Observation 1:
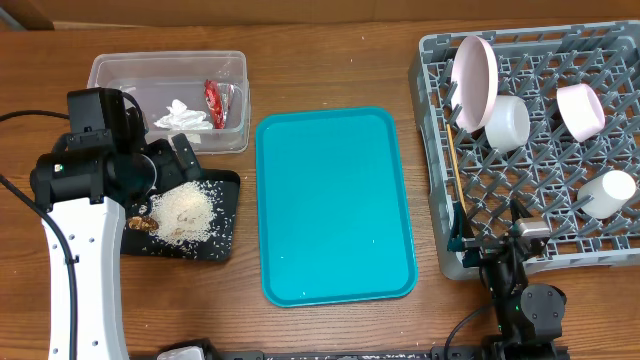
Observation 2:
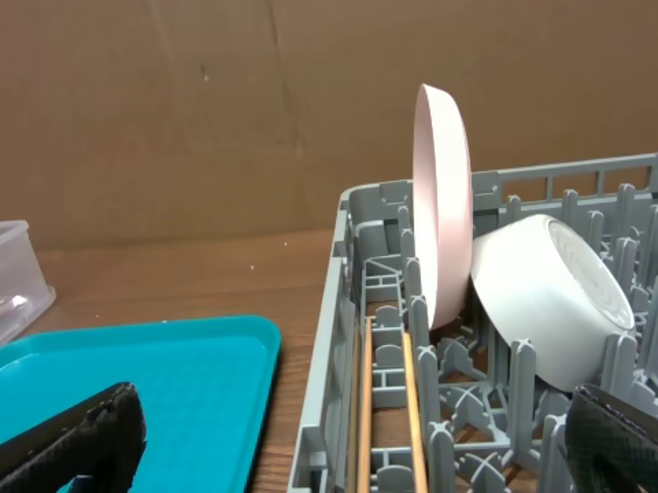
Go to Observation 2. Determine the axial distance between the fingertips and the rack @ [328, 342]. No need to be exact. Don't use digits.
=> Thirteen centimetres
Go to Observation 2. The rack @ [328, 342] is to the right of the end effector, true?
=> No
